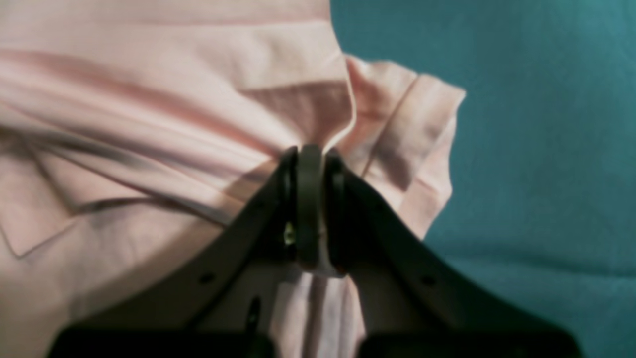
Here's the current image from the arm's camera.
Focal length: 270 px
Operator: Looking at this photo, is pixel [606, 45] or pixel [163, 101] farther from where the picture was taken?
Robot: Measured from the camera, the farther of pixel [606, 45] and pixel [163, 101] is pixel [606, 45].
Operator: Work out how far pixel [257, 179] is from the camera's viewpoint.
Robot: From the viewpoint of this photo, pixel [257, 179] is 108 mm away.
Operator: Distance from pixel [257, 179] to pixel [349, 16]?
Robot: From pixel [349, 16] to pixel [257, 179] it is 81 mm.
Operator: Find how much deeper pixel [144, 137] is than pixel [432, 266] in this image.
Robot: Seen from the camera, pixel [144, 137] lies further off than pixel [432, 266] by about 40 mm.
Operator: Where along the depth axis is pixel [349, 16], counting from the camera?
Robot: In camera coordinates, pixel [349, 16] has a depth of 118 mm.
